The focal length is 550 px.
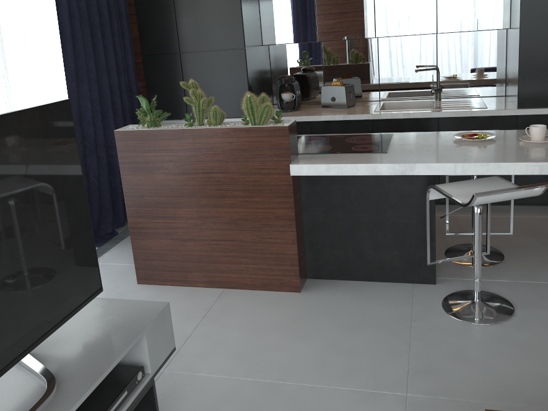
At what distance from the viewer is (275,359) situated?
256cm

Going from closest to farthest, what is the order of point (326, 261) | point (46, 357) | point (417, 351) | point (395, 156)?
point (46, 357), point (417, 351), point (395, 156), point (326, 261)

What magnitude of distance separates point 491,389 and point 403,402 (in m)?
0.36

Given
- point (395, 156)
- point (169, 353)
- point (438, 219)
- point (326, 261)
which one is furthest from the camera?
point (438, 219)

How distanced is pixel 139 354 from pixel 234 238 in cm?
126

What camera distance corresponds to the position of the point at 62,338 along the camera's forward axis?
191 cm

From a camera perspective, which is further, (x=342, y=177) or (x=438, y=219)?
(x=438, y=219)

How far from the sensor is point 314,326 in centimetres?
280

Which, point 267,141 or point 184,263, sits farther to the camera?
point 184,263

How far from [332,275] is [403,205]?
2.00ft

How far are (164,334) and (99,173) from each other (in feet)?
7.99

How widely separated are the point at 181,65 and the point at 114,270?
1.82m

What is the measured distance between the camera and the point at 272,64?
4.98 m

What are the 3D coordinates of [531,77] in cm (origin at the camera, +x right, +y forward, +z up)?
(185, 382, 92)

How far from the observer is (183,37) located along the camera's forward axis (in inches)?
174

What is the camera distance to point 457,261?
334 cm

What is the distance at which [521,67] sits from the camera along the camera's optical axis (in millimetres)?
3817

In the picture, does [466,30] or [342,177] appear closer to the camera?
[342,177]

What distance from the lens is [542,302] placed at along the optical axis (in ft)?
9.26

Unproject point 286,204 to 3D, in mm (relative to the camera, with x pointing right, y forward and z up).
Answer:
(68, 2995, 6)

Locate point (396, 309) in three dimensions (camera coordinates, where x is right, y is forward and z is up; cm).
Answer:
(64, 289, -54)

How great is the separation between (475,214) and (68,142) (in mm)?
1894

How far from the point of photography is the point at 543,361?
2.37 meters
